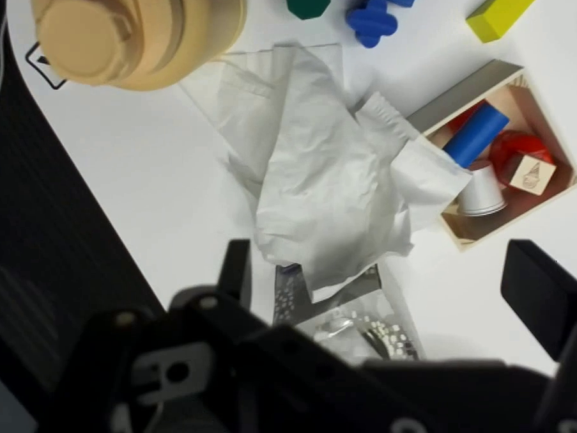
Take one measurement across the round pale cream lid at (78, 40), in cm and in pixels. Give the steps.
Actual size ≈ 4.1 cm
Opposite edges: (46, 54), (132, 19)
Size in pixels = √((132 − 46)² + (54 − 19)²) = 93 px
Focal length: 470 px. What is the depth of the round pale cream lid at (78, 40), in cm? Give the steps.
Depth = focal length × actual size / size in pixels = 470 × 4.1 / 93 = 20.7 cm
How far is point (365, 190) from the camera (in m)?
0.446
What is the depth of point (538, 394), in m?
0.087
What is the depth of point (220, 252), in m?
0.553
